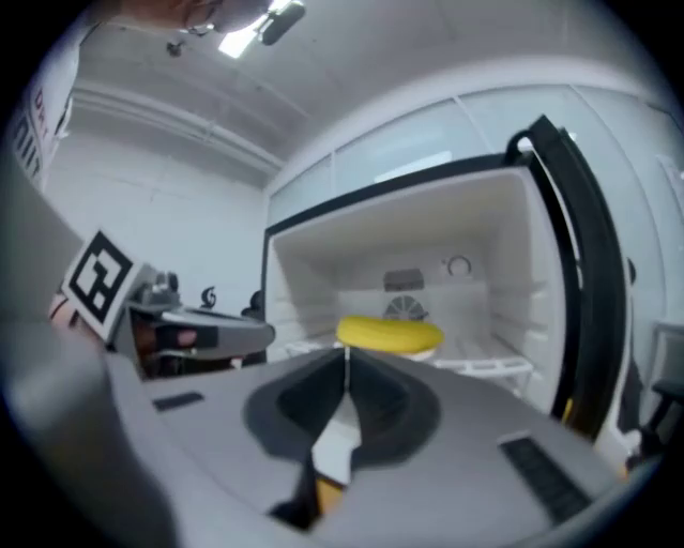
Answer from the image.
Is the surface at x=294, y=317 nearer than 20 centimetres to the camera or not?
No

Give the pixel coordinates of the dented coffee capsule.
Not found

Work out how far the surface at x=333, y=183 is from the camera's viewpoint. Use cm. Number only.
116.0

